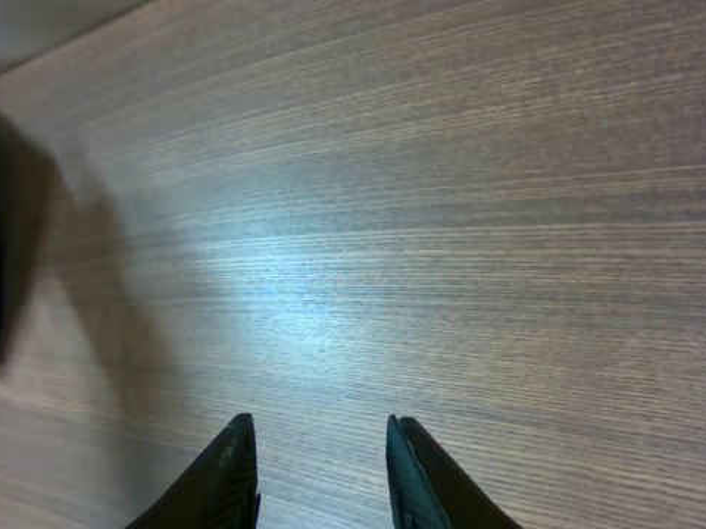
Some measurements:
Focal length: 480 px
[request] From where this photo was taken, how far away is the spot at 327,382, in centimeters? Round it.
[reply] 29
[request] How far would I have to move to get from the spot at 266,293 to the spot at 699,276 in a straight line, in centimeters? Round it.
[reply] 24
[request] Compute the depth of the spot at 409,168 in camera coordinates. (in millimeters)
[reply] 283
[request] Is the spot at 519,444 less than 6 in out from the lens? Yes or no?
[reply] no
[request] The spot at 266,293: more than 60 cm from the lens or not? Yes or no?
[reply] no
